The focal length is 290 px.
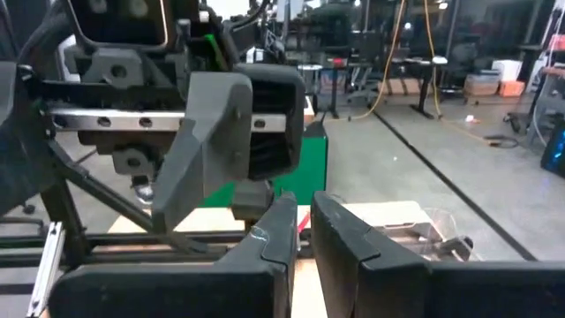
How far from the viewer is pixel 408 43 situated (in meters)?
4.239

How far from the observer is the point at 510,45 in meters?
4.508

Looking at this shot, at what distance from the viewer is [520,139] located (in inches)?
130.67

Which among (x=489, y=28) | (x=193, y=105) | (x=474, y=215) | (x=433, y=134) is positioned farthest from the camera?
(x=489, y=28)

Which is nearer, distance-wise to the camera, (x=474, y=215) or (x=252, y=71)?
(x=252, y=71)

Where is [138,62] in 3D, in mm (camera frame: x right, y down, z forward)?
(-70, -46, 139)

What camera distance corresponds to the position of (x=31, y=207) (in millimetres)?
2162

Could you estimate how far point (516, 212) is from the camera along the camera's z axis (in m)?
2.046

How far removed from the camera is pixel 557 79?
288.9 centimetres

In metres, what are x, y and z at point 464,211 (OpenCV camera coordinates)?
(1.337, 0.401, 2.074)

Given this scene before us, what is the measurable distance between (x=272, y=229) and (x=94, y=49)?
0.137m

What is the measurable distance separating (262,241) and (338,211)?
1.14 inches

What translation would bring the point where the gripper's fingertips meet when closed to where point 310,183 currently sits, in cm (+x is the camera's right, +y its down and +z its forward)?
(15.2, 13.1, 151.2)

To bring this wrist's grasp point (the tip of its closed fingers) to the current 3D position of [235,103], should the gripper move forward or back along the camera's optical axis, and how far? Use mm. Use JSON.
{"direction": "forward", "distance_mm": 28}

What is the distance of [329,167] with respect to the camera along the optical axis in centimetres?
279.9

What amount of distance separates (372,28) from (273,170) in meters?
4.483

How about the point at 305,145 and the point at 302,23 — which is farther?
the point at 302,23

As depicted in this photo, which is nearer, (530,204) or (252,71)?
(252,71)

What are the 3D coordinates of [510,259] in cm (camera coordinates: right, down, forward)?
(133.1, 59.6, 164.6)

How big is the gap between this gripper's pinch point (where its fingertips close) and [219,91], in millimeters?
66

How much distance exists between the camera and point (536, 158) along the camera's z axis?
283.8 cm

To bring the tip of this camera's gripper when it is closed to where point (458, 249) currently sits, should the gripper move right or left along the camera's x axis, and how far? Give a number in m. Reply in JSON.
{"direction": "right", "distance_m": 0.336}

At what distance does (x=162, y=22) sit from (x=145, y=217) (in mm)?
476

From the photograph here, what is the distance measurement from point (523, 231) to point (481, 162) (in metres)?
1.118

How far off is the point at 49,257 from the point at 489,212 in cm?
247.6

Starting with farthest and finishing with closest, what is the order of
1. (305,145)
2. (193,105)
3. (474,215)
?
(474,215)
(305,145)
(193,105)

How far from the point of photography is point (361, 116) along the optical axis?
4.330 m
